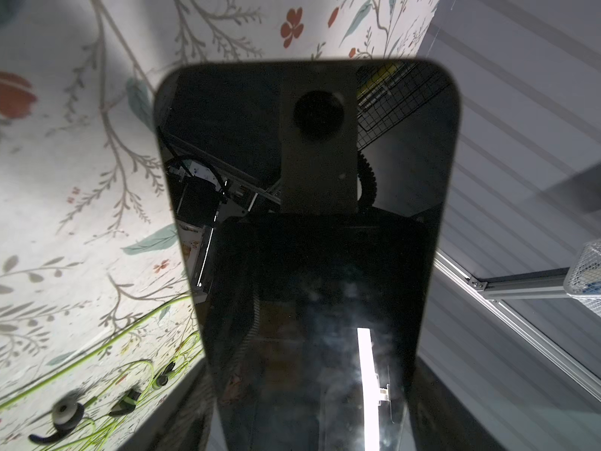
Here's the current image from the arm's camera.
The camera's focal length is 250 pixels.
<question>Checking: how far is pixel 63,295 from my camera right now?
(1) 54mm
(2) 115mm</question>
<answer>2</answer>
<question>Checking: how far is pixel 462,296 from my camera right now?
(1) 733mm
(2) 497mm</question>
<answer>1</answer>
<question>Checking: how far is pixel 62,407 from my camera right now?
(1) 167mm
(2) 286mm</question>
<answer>1</answer>
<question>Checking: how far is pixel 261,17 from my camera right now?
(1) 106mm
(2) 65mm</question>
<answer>1</answer>
